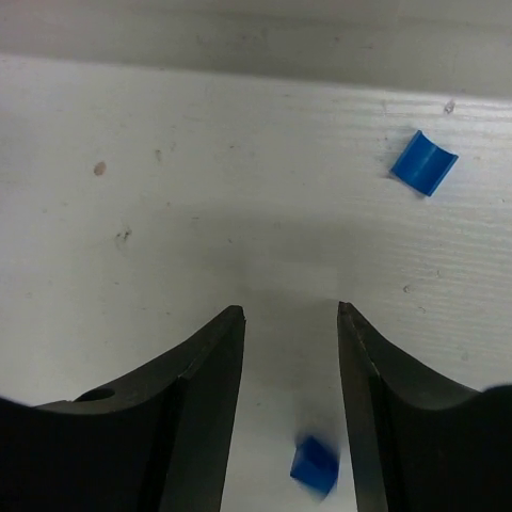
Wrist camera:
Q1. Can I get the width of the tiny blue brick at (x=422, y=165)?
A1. 0.6 inches

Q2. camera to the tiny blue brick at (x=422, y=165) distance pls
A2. 5.5 inches

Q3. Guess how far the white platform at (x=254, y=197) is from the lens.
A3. 6.1 inches

